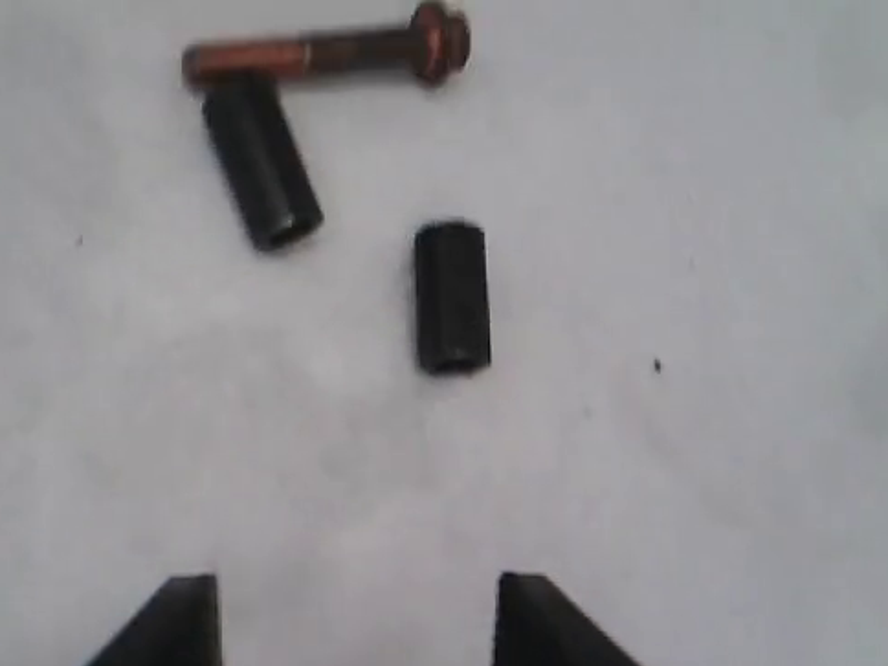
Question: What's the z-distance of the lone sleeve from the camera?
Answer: 221 mm, roughly.

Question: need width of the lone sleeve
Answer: Somewhere near 18 mm.

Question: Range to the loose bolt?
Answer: Looks like 223 mm.

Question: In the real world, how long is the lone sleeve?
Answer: Maybe 38 mm.

